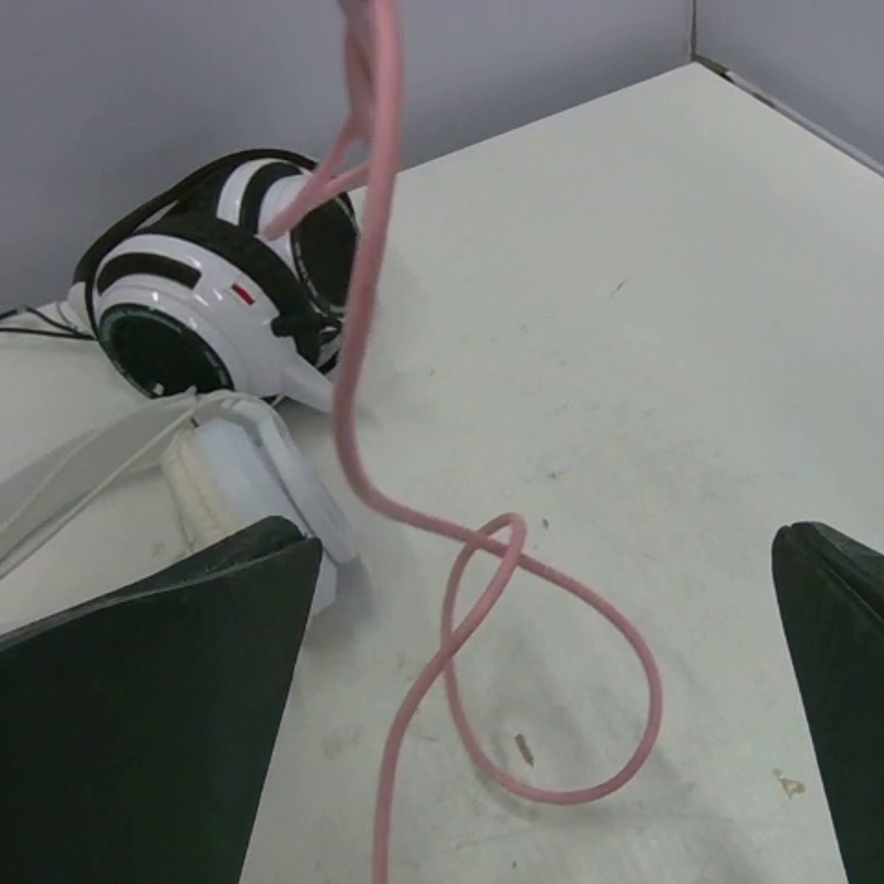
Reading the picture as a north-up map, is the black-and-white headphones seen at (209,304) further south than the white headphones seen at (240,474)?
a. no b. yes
a
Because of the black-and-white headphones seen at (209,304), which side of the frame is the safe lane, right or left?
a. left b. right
b
